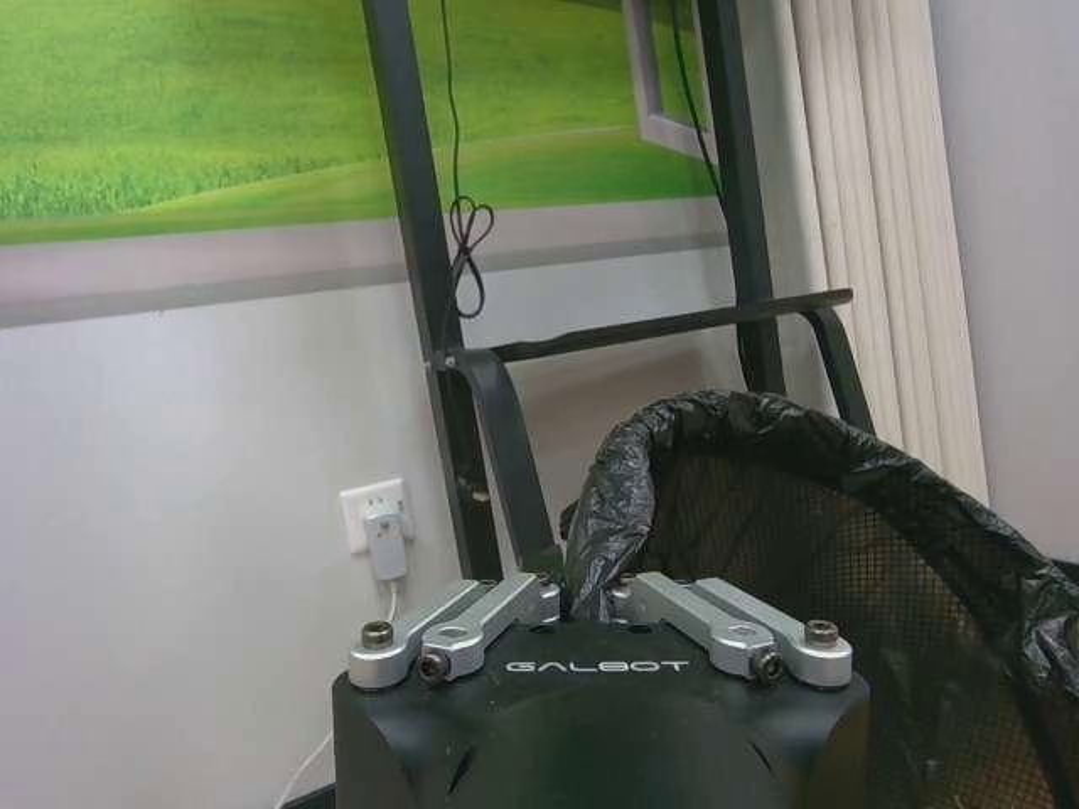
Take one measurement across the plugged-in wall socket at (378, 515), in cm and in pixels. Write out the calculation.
Physical size ≈ 8.2 cm
Edges: (346, 522), (409, 510)
Apparent size = √((409 − 346)² + (522 − 510)²) = 64 px
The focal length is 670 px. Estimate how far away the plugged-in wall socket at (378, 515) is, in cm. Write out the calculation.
Depth = focal length × physical size / apparent size = 670 × 8.2 / 64 = 85.8 cm
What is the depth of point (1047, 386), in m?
1.136
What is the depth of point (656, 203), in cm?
107.3
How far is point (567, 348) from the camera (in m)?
0.661
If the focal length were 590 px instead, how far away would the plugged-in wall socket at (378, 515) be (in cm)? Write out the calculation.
Depth = focal length × physical size / apparent size = 590 × 8.2 / 64 = 75.6 cm
